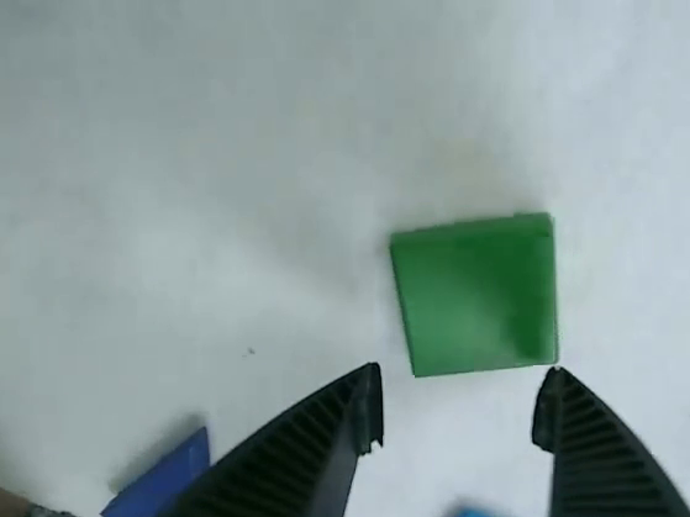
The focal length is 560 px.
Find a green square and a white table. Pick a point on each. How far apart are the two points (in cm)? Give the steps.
Green square: at (475, 294), depth ≈ 13.7 cm
White table: at (185, 148), depth ≈ 12.9 cm
Gap across the image ≈ 7.6 cm
Depth gap = 13.7 - 12.9 = 0.8 cm
Distance = sqrt(gap across the image^2 + depth gap^2) = sqrt(7.6^2 + 0.8^2) = 7.6 cm
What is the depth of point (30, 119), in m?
0.125
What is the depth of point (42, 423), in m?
0.165
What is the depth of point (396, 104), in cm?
12.4
